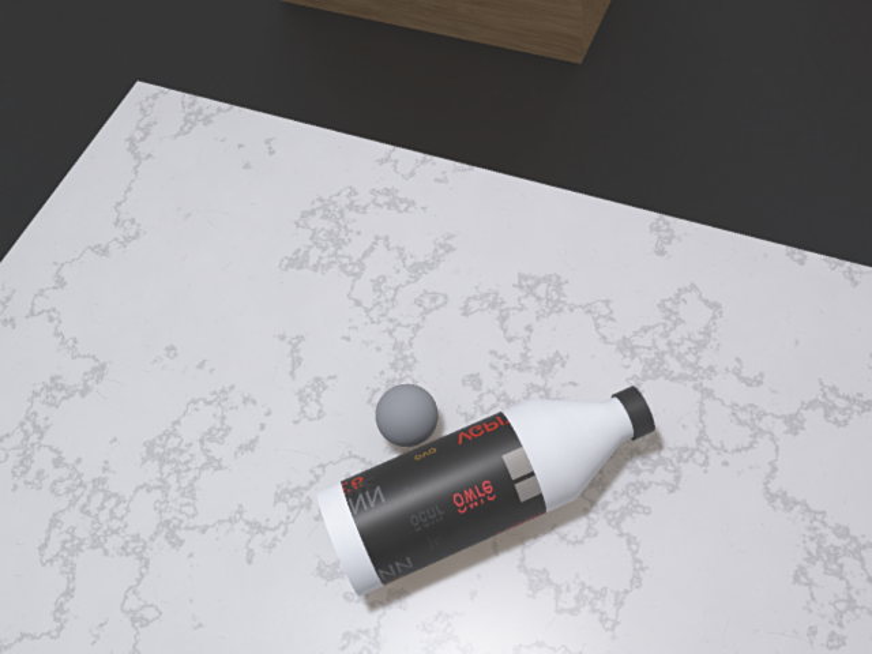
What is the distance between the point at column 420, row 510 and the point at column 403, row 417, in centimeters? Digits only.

7.3

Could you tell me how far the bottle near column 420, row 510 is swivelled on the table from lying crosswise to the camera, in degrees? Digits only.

22

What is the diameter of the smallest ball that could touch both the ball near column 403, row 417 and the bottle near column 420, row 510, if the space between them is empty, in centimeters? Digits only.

1.3

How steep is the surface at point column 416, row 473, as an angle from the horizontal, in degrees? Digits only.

13

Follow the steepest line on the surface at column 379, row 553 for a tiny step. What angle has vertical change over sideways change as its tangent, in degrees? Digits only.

48

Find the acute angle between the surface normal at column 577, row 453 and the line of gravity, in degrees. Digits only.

44

